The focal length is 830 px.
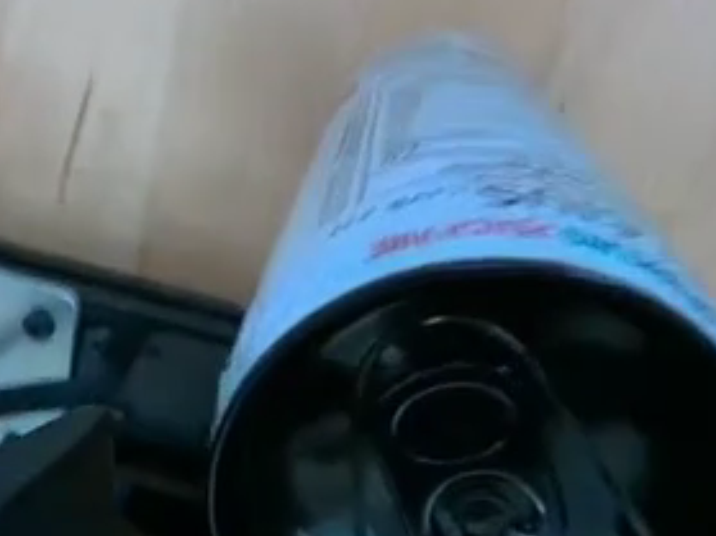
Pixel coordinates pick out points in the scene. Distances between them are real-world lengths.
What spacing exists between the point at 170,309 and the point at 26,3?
0.089 m

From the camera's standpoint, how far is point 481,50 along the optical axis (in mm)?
213

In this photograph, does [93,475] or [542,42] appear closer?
[93,475]

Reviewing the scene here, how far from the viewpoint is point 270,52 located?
0.216m

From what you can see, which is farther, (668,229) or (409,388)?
(668,229)

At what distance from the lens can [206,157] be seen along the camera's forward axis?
228 mm

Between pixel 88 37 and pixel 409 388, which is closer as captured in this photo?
pixel 409 388

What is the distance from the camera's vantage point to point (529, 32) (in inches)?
8.37

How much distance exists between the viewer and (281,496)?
8.3cm

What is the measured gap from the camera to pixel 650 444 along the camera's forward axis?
82 millimetres

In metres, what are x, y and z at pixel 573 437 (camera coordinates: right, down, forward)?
(0.021, 0.017, 0.083)

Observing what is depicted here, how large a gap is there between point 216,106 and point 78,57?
0.039 m

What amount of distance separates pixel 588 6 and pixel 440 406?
157 mm

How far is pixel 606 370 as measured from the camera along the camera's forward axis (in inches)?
3.19

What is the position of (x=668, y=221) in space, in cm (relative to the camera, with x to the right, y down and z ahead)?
(8.3, -1.2, 23.0)

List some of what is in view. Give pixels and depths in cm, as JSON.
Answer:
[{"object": "can", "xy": [491, 465], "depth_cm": 8.2}]

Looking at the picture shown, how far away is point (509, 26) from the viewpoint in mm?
212

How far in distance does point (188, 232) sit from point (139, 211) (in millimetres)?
15
